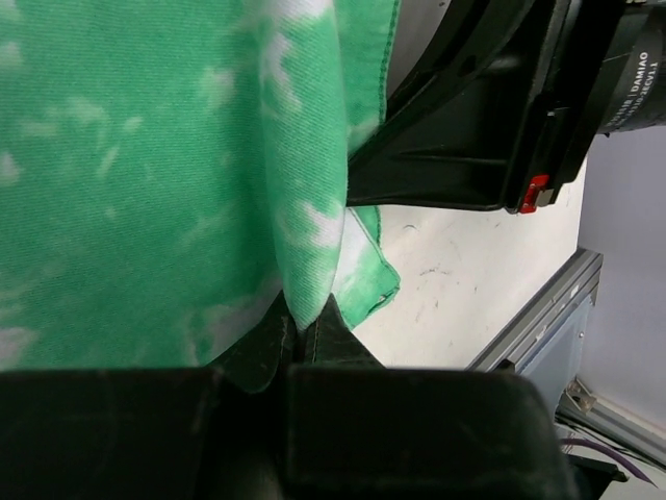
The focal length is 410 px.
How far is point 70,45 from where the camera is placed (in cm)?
10.5

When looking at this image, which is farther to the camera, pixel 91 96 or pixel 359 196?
pixel 359 196

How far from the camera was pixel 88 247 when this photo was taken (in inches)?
4.95

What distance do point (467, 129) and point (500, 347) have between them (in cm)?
31.3

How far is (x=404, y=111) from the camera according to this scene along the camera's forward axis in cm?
16.9

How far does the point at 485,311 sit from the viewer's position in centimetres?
36.7

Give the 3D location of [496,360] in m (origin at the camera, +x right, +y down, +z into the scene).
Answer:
(0.179, 0.111, 0.423)

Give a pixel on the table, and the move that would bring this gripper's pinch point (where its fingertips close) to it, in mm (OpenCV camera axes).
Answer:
[458, 281], offset (109, 5, 168)

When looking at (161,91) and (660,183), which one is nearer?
(161,91)

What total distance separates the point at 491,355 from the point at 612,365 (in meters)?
0.305

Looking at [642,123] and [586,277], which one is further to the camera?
[586,277]

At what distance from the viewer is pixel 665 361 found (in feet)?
1.702

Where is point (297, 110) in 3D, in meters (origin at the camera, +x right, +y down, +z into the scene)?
(-0.008, -0.039, 0.110)

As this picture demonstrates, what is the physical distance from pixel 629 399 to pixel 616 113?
0.608 m

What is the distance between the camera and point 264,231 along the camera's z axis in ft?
0.512

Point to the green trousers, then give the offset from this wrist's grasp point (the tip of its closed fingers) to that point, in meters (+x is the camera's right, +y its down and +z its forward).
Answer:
(156, 156), offset (-0.048, -0.047, -0.022)

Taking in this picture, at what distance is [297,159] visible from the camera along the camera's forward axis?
0.112m

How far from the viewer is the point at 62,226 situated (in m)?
0.119

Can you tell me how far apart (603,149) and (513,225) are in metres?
0.170
